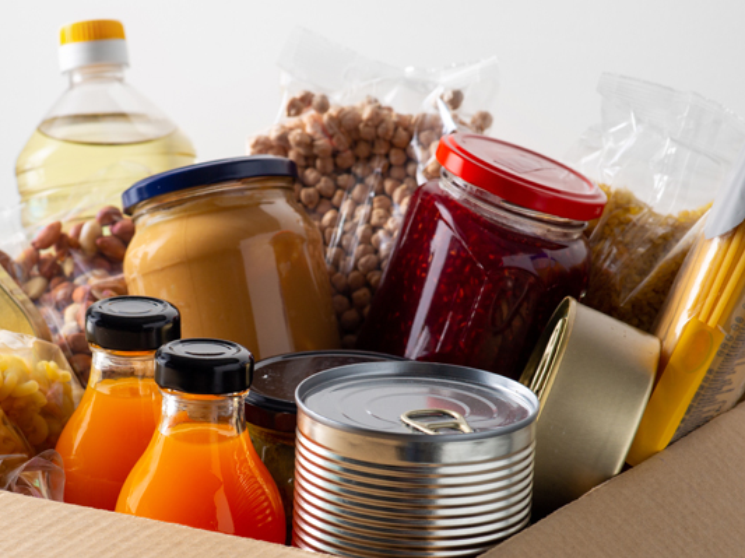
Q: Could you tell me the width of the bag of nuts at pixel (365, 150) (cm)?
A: 10.4
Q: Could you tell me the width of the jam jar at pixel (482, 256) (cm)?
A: 8.1
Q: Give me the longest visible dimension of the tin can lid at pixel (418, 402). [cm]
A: 9.0
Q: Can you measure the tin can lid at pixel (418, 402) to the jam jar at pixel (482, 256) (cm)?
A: 12.3
